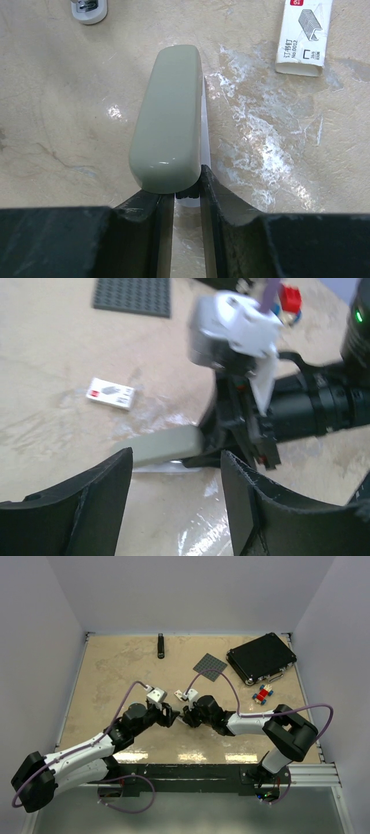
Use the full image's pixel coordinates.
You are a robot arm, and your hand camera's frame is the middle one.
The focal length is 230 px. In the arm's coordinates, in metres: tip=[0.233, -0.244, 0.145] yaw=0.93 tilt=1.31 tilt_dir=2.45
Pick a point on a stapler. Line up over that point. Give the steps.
Stapler: at (165, 447)
Going straight down, the gripper lands at: (160, 489)
Gap right in the image ~ -0.002 m
Gap up in the image ~ 0.030 m
Image right, in the arm's axes = (cos(yaw), sin(yaw)) = (cos(0.93), sin(0.93)) = (0.598, 0.802)
Image up, in the arm's axes = (-sin(yaw), cos(yaw)) = (-0.802, 0.598)
Move = gap right * image right + gap up * image up = -0.002 * (0.598, 0.802) + 0.030 * (-0.802, 0.598) = (-0.025, 0.016) m
Goal = tip + move = (0.233, -0.244) + (-0.025, 0.016) = (0.208, -0.228) m
Distance to move = sqrt((-0.025)**2 + 0.016**2) = 0.030 m
Lined up before moving (within 0.02 m)? 0.030 >= 0.02, so no
